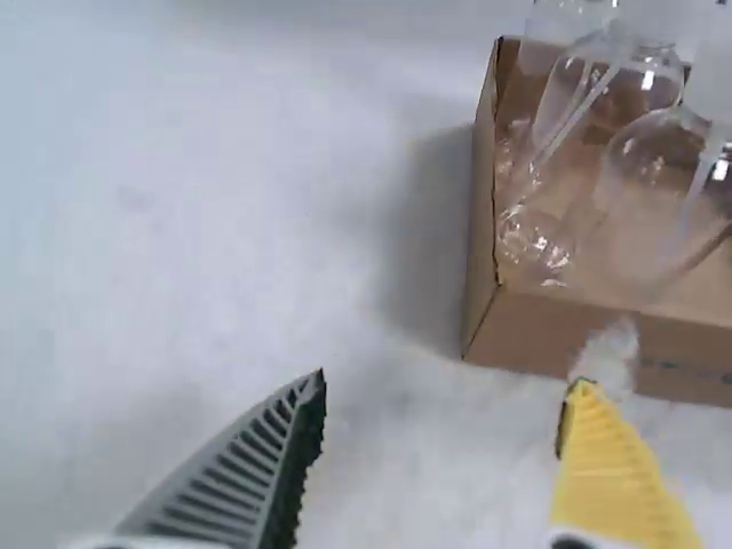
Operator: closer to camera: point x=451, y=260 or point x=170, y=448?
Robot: Point x=170, y=448.
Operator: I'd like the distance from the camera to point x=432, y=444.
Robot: Around 18.7 centimetres.
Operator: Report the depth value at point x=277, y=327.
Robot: Around 21.1 centimetres.
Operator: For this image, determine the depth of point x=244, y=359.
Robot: Around 20.2 centimetres.
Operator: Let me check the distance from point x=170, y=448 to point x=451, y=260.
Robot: Around 13.6 centimetres.
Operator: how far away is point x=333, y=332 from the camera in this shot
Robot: Around 21.1 centimetres.
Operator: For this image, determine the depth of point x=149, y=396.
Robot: Around 19.3 centimetres.
